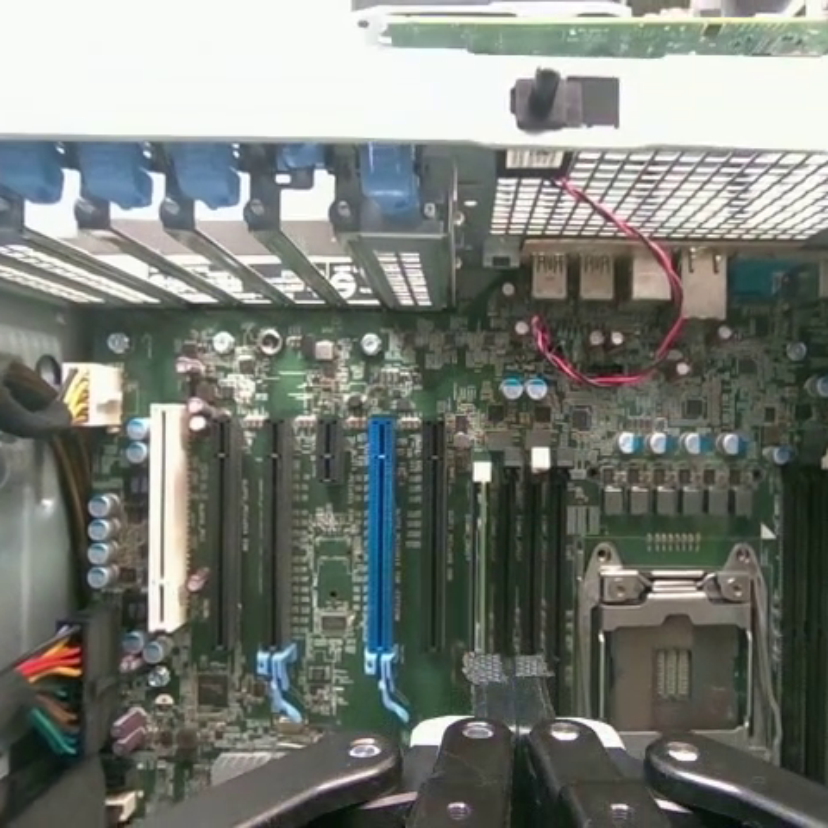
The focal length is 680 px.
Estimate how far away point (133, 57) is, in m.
0.121
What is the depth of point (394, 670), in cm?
26.9
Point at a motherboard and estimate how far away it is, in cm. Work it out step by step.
Pixel: (357, 501)
Opposite edges: (89, 560), (782, 504)
Size in pixels = sqrt((782 - 89)^2 + (560 - 504)^2) = 695 px
True size ≈ 27.7 cm
Depth = focal length * true size / size in pixels = 680 * 27.7 / 695 = 27.1 cm
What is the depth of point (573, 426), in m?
0.275
